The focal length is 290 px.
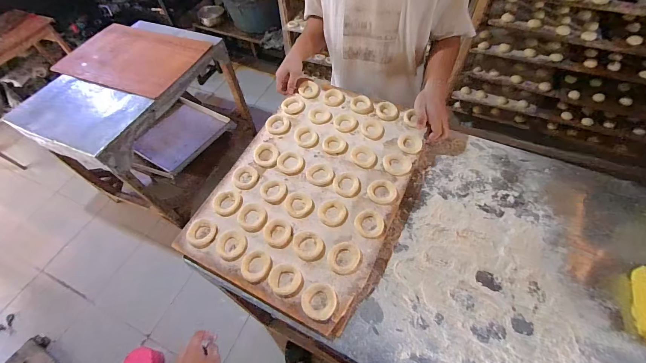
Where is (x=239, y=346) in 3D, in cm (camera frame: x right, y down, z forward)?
(-41.7, 82.3, 144.0)

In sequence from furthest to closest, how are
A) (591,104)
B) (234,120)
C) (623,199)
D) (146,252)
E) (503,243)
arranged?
(234,120) → (146,252) → (591,104) → (623,199) → (503,243)

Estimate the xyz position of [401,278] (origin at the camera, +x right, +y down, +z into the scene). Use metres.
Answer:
(0.166, 0.204, 0.605)

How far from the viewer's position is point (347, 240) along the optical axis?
2.034 feet

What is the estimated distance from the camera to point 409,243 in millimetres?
644

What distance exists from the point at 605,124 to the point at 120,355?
2669 mm

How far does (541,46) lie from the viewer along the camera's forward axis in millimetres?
1376

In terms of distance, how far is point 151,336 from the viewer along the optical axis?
4.901ft

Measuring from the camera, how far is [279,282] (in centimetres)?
58.7

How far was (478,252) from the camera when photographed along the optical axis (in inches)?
24.35

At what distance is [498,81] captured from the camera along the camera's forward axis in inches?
59.37

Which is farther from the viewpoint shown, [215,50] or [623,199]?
[215,50]

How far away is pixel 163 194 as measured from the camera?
1.69 meters

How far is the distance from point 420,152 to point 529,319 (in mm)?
411

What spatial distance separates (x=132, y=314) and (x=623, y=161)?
2668mm

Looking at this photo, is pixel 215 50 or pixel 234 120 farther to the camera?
pixel 234 120

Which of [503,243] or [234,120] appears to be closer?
[503,243]

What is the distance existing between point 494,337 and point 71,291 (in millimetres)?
2044

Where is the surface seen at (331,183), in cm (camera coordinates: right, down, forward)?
(2.0, 0.4, 70.2)

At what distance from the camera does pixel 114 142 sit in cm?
118.2

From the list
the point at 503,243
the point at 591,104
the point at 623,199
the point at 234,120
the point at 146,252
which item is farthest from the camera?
the point at 234,120

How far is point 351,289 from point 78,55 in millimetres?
1821

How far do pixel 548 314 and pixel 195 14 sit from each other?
8.957 feet
